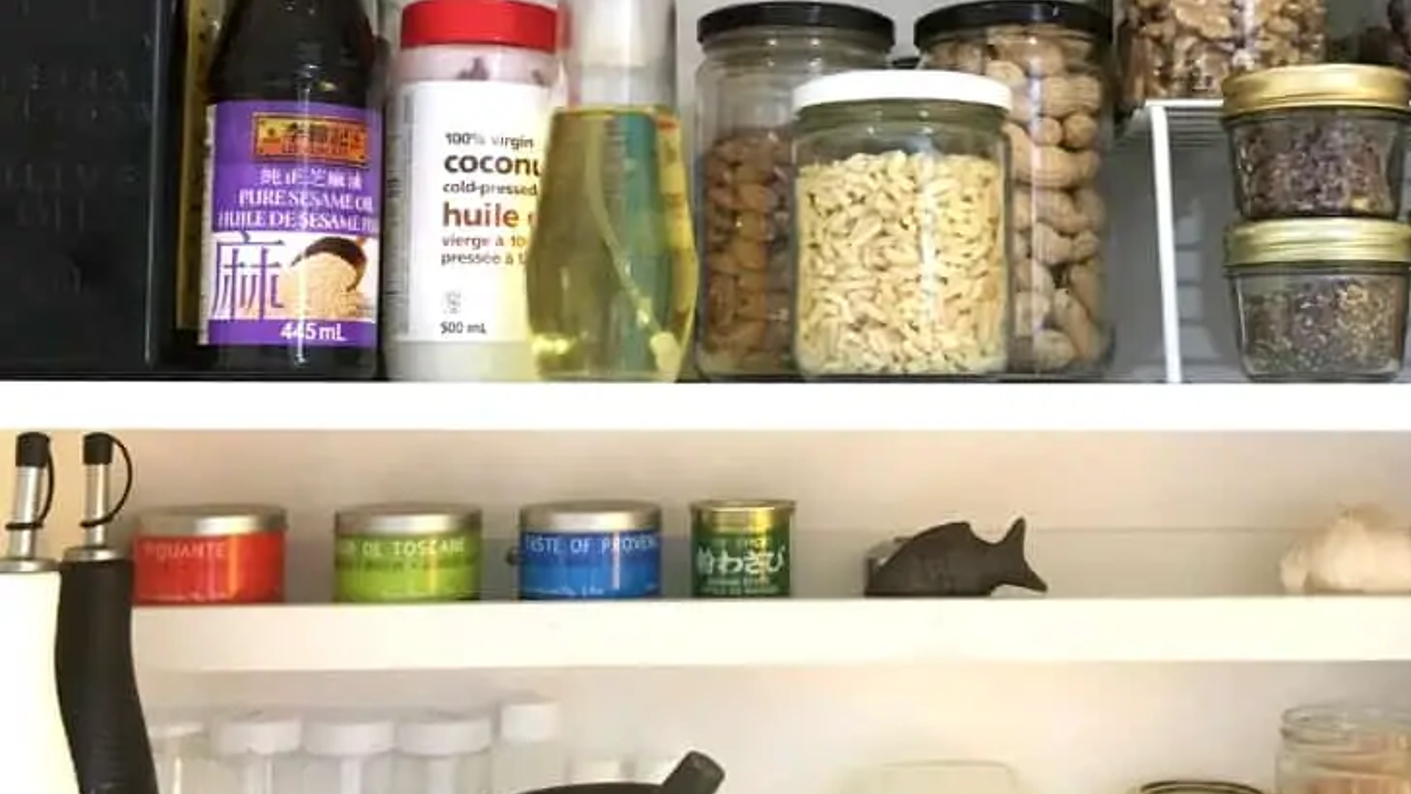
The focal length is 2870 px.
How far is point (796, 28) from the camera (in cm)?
115.9
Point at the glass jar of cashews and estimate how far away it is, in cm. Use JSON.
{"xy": [902, 225], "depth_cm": 107.3}
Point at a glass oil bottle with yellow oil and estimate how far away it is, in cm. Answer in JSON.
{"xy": [616, 113], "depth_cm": 109.5}
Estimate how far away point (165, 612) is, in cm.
117.8
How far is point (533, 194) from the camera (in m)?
1.100
